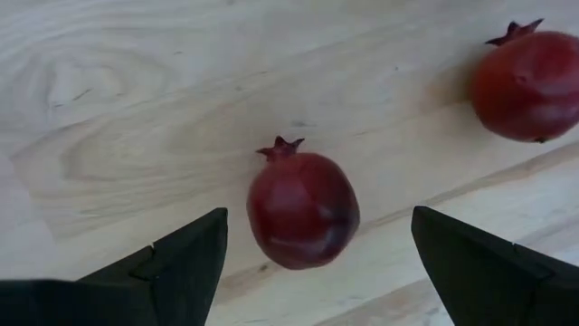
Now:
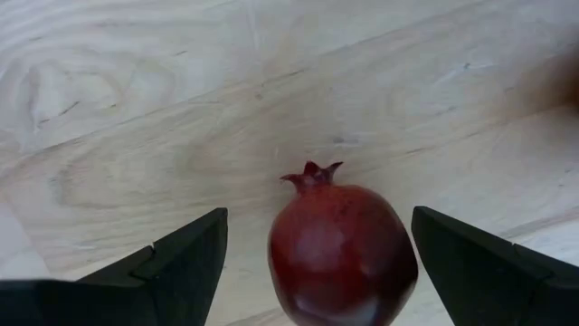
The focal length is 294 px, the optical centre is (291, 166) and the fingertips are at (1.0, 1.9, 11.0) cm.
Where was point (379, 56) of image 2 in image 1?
[332, 59]
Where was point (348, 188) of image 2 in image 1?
[309, 155]
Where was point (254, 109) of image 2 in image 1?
[235, 98]
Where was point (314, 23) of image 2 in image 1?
[282, 33]
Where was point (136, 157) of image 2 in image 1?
[135, 136]
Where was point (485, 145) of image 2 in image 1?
[411, 130]
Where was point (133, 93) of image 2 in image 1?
[136, 84]
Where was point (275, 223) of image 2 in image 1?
[252, 184]
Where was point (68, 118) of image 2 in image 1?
[79, 103]
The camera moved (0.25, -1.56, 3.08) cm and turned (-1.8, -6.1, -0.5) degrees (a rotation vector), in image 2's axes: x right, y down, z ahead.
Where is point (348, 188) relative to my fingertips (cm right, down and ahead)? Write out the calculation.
Match in image 1: (309, 155)
Lens distortion: small
Without the rotation = (309, 155) rotated by (1.8, 6.1, 0.5) degrees = (341, 146)
Shift in y = 146 − 188 = -42 px
Pixels from centre = 146 − 166 = -20 px
Depth = (focal length × move down − pixels from centre × move ahead) ÷ shift = (294 × (-1.56) − (-20) × 3.08) ÷ (-42) = (-458.64 − (-61.6)) ÷ (-42) = -397.04 ÷ (-42) = 9.5 cm
Right of the camera = (x − centre x) × depth ÷ focal length = (348 − 291) × 9.5 ÷ 294 = 1.8 cm
Down from the camera = (y − centre y) × depth ÷ focal length = (188 − 166) × 9.5 ÷ 294 = 0.7 cm
Offset = (right, down, depth) − fingertips = (1.8, 0.7, 9.5) − (1.0, 1.9, 11.0) = (0.8, -1.2, -1.5) cm
Between the fingers? maybe
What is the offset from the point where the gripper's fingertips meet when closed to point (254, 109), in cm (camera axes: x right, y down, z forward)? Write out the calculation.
Match in image 1: (235, 98)
Lens distortion: small
Without the rotation = (235, 98) rotated by (1.8, 6.1, 0.5) degrees = (267, 89)
Shift in y = 89 − 109 = -20 px
Pixels from centre = 89 − 166 = -77 px
Depth = (focal length × move down − pixels from centre × move ahead) ÷ shift = (294 × (-1.56) − (-77) × 3.08) ÷ (-20) = (-458.64 − (-237.16)) ÷ (-20) = -221.48 ÷ (-20) = 11.1 cm
Right of the camera = (x − centre x) × depth ÷ focal length = (254 − 291) × 11.1 ÷ 294 = -1.4 cm
Down from the camera = (y − centre y) × depth ÷ focal length = (109 − 166) × 11.1 ÷ 294 = -2.2 cm
Offset = (right, down, depth) − fingertips = (-1.4, -2.2, 11.1) − (1.0, 1.9, 11.0) = (-2.4, -4.1, 0.1) cm
Between the fingers? no
